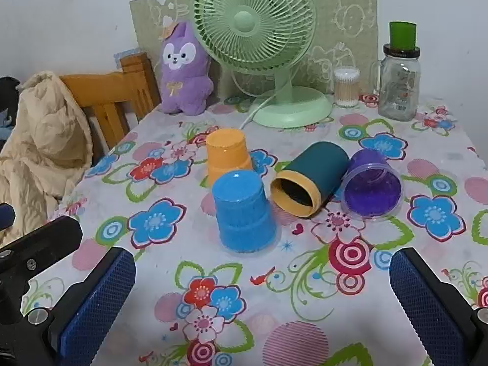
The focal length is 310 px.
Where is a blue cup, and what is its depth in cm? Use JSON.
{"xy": [246, 225], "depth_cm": 31.4}
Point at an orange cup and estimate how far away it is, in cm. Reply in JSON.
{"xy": [227, 153], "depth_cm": 39.2}
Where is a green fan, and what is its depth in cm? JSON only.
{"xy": [255, 14], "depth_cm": 43.0}
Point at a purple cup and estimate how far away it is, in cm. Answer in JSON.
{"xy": [370, 189], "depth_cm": 36.0}
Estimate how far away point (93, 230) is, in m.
0.392
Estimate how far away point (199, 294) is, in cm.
29.6
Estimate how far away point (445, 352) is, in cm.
6.3
